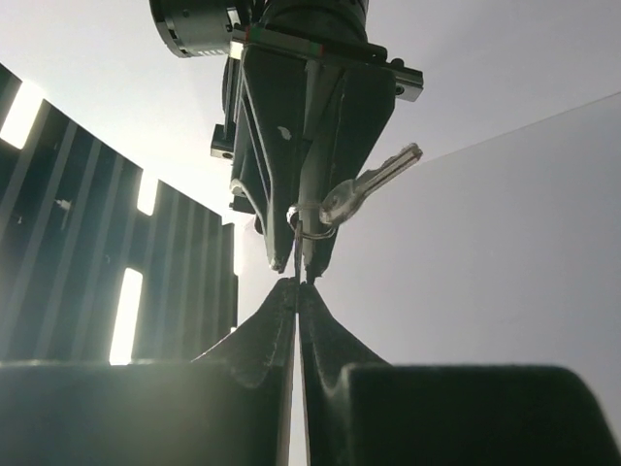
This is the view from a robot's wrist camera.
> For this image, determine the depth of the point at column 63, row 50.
0.614m.
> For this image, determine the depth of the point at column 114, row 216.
2.203m.
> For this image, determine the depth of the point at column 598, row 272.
0.697m.
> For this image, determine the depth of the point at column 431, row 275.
0.831m.
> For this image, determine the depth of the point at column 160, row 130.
0.764m.
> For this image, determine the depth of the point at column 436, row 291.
0.810m.
